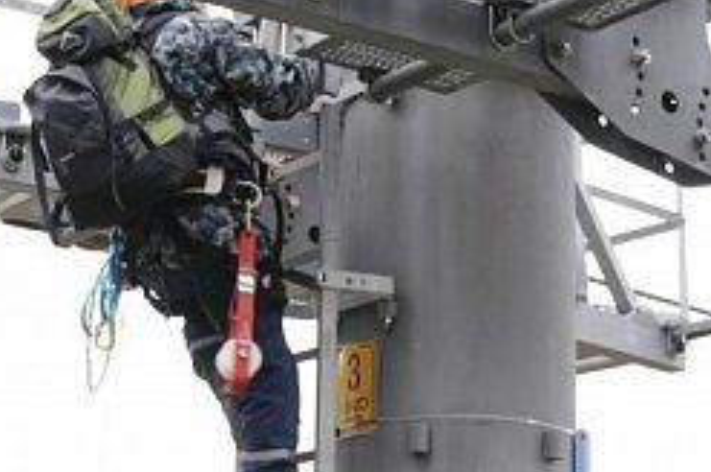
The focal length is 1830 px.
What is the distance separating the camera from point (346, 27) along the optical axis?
565 cm

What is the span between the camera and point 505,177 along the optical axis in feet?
22.5

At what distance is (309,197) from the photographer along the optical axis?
7195 millimetres

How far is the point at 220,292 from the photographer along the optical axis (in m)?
6.46

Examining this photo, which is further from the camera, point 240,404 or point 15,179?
point 15,179

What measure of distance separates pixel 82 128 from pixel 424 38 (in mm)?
1208

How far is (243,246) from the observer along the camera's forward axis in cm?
612

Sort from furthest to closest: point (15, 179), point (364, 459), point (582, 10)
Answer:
point (15, 179), point (364, 459), point (582, 10)

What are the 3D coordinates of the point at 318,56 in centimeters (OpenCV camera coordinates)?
(-13, -61, 622)

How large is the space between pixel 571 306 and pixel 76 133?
2030 millimetres

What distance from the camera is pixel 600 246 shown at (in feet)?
29.8

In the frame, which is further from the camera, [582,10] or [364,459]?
[364,459]

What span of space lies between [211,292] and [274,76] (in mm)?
816

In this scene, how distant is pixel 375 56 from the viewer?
6.15m

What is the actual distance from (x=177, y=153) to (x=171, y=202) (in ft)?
0.80

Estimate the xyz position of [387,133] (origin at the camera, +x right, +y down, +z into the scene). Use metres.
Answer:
(0.12, -0.39, 7.05)

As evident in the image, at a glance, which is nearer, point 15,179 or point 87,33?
point 87,33

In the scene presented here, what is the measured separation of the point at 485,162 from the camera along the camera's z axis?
22.5 ft

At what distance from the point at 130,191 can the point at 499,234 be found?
4.72ft

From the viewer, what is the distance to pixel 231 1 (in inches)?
213

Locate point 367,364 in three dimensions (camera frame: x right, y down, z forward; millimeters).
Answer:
(43, 476, 6783)

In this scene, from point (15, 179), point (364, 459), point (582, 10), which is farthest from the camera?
point (15, 179)

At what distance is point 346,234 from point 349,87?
57 cm
